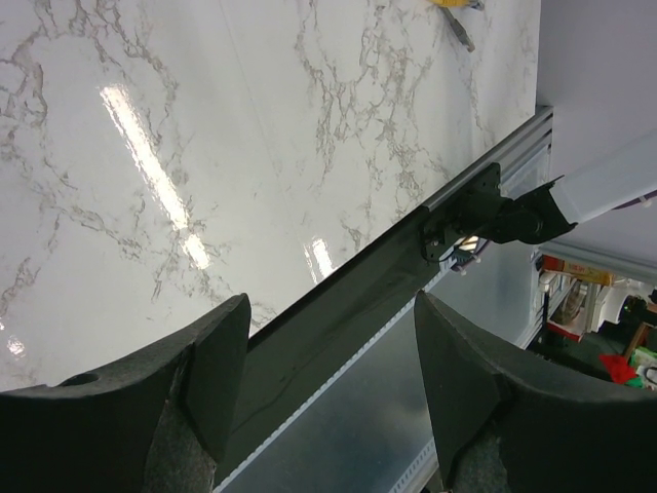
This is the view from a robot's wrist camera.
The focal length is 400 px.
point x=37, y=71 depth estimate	223 millimetres
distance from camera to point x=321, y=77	357 millimetres
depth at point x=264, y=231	362 millimetres
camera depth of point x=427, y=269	567 millimetres
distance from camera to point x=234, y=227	340 millimetres
